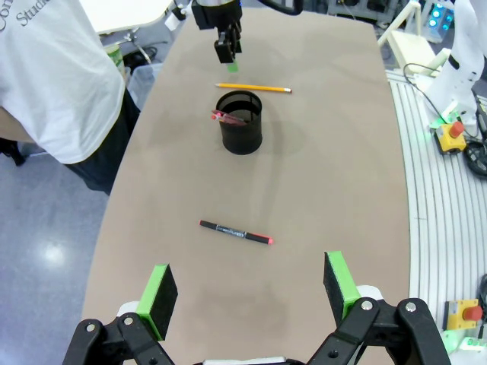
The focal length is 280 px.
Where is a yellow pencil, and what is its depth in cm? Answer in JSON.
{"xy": [221, 85], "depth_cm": 62.7}
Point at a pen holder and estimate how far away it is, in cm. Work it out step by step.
Position in the image: (242, 140)
Endpoints: (238, 90), (240, 154)
Apparent span = sqrt((240 - 238)**2 + (154 - 90)**2) = 64 px
True span ~ 12.5 cm
Distance = focal length * true span / apparent span = 280 * 12.5 / 64 = 54.7 cm
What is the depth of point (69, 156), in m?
0.625
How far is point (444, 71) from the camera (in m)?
0.618
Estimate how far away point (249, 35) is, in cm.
70.6
